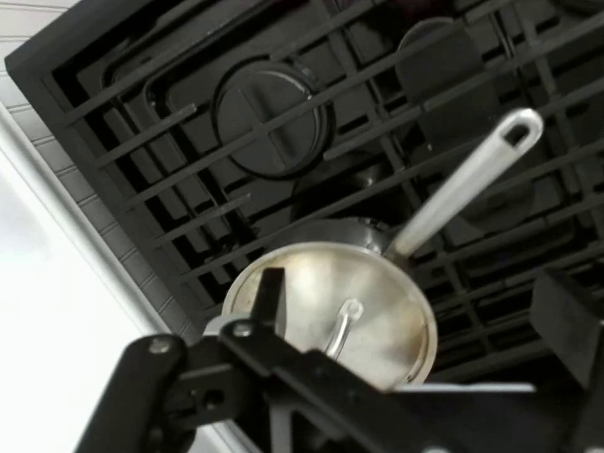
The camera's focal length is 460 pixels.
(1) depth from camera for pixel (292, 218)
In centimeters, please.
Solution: 51.9 cm.
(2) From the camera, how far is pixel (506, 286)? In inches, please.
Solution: 18.8 in.
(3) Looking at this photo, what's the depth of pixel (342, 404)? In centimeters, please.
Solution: 8.2 cm.
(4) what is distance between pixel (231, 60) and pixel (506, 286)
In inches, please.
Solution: 14.4 in.
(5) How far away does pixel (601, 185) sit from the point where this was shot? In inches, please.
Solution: 17.0 in.
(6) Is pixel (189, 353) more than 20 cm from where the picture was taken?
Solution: No.
